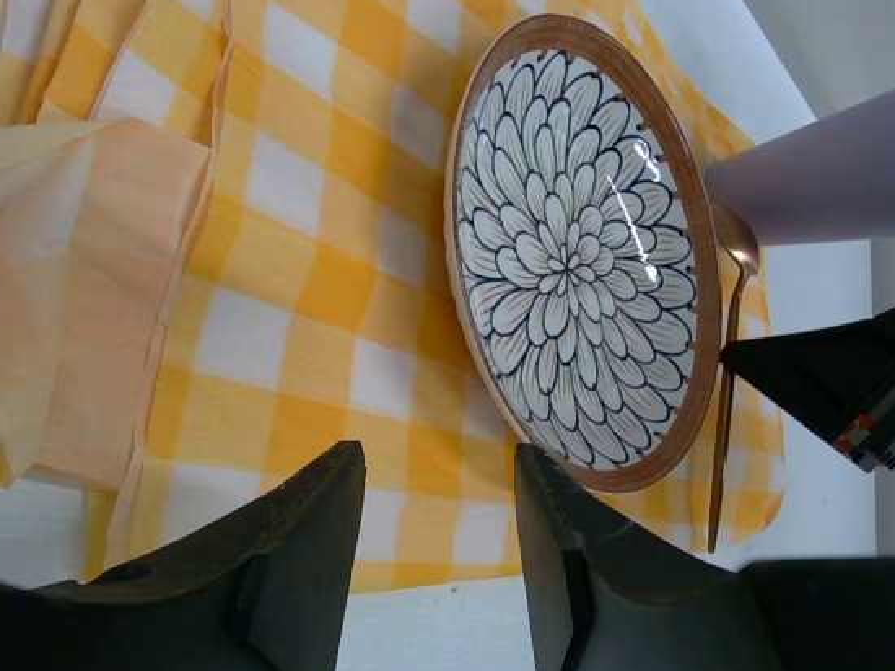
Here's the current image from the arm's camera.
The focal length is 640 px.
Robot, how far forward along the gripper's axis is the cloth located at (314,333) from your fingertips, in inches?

2.4 inches along the approach axis.

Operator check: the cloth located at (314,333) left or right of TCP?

Should be left.

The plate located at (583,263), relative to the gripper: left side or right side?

I'd say right.

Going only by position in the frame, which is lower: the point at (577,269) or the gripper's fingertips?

The gripper's fingertips are lower in the frame.

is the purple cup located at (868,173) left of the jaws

No

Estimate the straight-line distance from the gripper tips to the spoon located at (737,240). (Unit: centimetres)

approx 32.9 centimetres

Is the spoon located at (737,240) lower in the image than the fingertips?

No.

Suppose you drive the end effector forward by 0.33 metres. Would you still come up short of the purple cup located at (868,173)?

No

